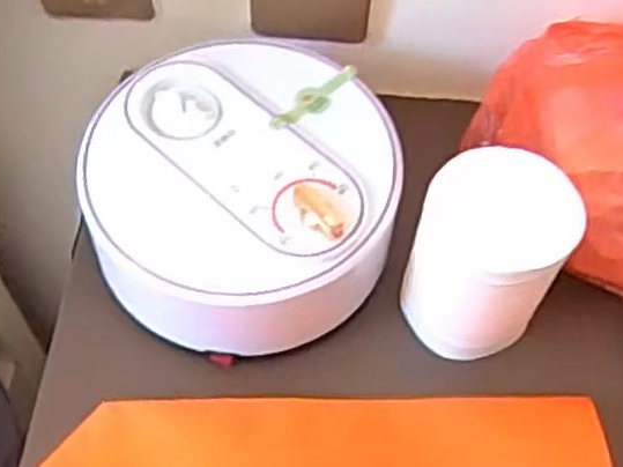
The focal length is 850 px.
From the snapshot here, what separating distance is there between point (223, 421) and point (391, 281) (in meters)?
0.148

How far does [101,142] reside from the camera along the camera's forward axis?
528mm

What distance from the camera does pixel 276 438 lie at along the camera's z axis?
20.32 inches

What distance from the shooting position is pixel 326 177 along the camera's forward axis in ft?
1.710

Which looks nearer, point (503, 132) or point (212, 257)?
point (212, 257)

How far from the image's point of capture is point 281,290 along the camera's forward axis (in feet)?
1.619

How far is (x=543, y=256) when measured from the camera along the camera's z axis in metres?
0.490

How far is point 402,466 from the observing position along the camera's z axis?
1.687ft

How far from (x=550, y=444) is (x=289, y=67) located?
289 mm

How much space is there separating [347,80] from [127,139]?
0.490 ft

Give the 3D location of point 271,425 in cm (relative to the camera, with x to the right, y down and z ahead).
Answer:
(-2.5, 11.7, 51.8)

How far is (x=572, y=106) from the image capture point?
545 mm

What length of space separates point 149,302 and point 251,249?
3.75 inches

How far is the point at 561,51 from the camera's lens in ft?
1.866

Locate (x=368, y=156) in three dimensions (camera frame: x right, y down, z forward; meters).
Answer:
(0.035, -0.048, 0.529)

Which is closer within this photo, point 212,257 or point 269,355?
point 212,257

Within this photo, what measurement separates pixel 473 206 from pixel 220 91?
18.0 cm

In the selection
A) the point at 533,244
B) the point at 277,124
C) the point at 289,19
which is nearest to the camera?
the point at 533,244

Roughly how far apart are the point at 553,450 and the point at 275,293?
190 mm

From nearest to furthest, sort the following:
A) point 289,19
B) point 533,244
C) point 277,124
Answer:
point 533,244 → point 277,124 → point 289,19

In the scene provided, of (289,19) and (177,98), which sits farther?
(289,19)

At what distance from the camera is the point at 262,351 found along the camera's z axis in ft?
1.788

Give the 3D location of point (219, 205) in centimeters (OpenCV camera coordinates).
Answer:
(-5.5, -1.7, 50.7)
